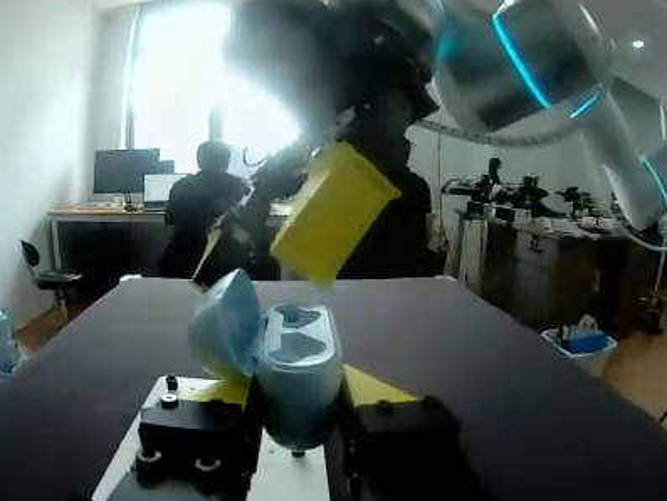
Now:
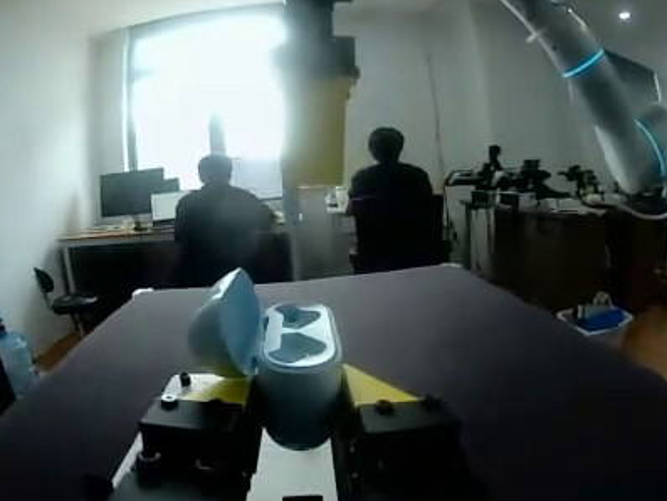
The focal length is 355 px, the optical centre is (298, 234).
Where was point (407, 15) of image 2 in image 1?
hidden
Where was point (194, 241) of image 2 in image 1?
[185, 226]
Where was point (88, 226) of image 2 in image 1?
[79, 201]
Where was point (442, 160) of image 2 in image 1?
[440, 167]
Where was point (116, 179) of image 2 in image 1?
[111, 156]
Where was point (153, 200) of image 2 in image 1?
[146, 181]
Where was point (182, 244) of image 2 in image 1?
[173, 228]
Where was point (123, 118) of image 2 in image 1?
[124, 94]
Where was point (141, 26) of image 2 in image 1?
[152, 3]
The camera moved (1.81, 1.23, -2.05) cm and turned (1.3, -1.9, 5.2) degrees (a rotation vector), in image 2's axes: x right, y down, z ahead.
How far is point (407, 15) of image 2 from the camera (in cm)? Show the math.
Same point in image 1: hidden, so can't triangulate
Depth by eye ≈ 261.5 cm
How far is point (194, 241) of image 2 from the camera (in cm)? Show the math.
Same point in image 1: (185, 226)
Lens distortion: small
Corrected for the turn = (185, 226) rotated by (-1.3, 1.9, -5.2) degrees = (198, 244)
Disparity in x = 198 - 194 = 4 px, too small to triangulate
Depth by eye ≈ 177.8 cm
